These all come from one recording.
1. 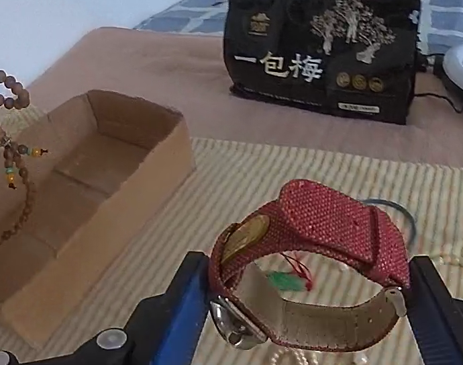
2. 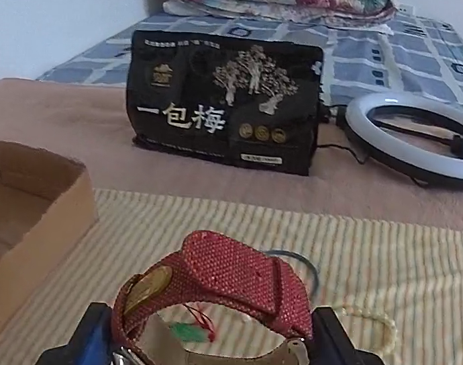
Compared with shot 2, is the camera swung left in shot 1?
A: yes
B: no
A
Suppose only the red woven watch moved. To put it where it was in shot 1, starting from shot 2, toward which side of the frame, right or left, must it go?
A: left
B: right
B
